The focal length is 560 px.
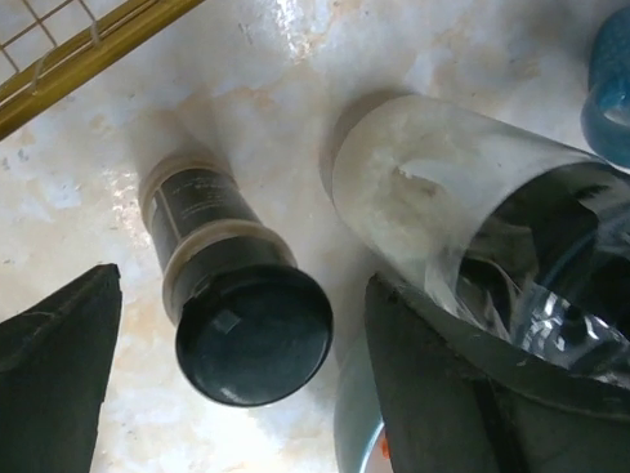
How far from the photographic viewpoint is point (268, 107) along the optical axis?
222mm

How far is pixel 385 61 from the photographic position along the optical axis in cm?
23.3

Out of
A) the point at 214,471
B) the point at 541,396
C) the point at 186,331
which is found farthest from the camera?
the point at 214,471

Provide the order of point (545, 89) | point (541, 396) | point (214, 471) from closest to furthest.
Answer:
1. point (541, 396)
2. point (545, 89)
3. point (214, 471)

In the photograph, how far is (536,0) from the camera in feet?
0.810

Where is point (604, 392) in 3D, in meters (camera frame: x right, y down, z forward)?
(0.037, 0.020, 0.078)

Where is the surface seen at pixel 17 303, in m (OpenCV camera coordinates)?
(-0.123, 0.028, 0.217)

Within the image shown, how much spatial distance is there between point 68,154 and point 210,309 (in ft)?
0.358

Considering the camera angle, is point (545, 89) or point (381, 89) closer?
point (381, 89)

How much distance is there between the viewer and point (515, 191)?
0.517 feet

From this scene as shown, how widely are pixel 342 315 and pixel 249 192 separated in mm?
84

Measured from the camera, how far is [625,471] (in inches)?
2.19

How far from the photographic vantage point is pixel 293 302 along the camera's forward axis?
5.39 inches

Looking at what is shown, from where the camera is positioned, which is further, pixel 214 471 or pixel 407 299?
pixel 214 471

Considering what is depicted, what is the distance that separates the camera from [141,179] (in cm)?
21.5

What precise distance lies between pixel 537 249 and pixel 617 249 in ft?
0.056

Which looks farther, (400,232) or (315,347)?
(400,232)

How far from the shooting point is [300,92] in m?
0.225

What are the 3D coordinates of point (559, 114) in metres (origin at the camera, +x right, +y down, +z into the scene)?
(0.114, -0.058, 0.278)

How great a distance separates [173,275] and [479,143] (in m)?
0.104

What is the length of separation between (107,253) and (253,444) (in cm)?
13.8

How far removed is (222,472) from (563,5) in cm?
28.0

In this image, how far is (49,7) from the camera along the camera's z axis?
0.581 ft
